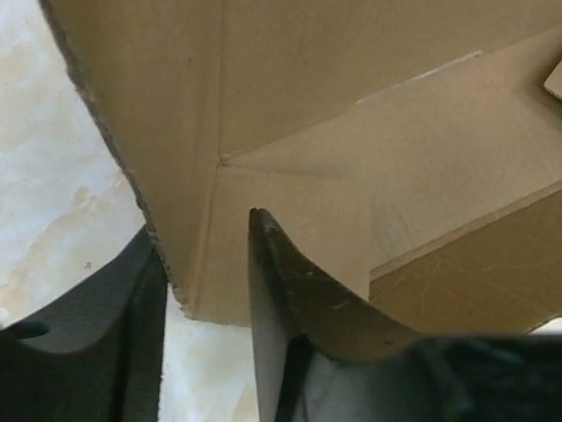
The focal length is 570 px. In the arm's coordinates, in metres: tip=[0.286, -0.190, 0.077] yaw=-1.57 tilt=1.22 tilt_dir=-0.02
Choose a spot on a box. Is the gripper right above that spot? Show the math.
Box: at (409, 30)
Going straight down, the gripper lands at: (206, 246)
Offset right in the picture ≈ 0.064 m
Offset up in the picture ≈ 0.066 m
Picture right, in the arm's axes = (cos(yaw), sin(yaw)) = (cos(-1.57), sin(-1.57)) = (0.001, -1.000)
Picture up, in the arm's axes = (-sin(yaw), cos(yaw)) = (1.000, 0.001)
Move = offset right * picture right + offset up * picture up = 0.064 * (0.001, -1.000) + 0.066 * (1.000, 0.001) = (0.066, -0.064) m
Goal = tip + move = (0.286, -0.190) + (0.066, -0.064) = (0.352, -0.254) m
Distance to move = sqrt(0.066^2 + (-0.064)^2) = 0.092 m
Lined up (within 0.02 m)? 0.092 >= 0.02, so no
